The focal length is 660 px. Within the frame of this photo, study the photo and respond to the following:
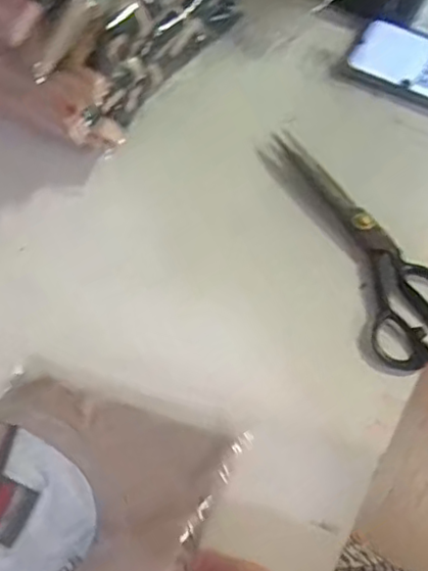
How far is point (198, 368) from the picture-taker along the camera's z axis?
1.704 ft

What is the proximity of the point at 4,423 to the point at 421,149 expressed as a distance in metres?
0.43

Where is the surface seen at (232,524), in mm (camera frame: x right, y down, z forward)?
(13, 166, 442)

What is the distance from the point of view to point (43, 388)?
1.630 feet

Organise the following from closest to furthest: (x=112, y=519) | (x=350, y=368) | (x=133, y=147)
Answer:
(x=112, y=519), (x=350, y=368), (x=133, y=147)

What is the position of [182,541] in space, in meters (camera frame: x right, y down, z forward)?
(-0.021, 0.170, 0.422)

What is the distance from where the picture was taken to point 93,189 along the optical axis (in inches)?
23.56

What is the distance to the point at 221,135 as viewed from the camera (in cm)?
63.5

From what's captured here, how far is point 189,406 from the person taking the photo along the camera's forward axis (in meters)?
0.50

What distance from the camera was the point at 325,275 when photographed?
1.821 feet

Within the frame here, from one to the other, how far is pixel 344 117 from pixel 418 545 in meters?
0.97

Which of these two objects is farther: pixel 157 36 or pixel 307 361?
pixel 157 36

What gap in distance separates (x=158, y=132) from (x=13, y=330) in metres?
0.24

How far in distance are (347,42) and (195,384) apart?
37.3 centimetres

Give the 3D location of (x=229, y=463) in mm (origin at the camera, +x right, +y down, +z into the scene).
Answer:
(11, 129, 468)

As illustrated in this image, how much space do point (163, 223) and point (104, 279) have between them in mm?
75

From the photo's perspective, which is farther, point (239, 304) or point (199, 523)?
point (239, 304)

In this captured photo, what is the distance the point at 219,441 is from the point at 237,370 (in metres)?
0.06

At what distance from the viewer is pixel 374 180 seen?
1.993 ft

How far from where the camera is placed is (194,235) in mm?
583

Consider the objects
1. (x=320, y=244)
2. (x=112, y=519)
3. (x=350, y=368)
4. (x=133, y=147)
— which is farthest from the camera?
(x=133, y=147)

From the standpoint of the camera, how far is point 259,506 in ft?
1.49

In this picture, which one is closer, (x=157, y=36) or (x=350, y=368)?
(x=350, y=368)
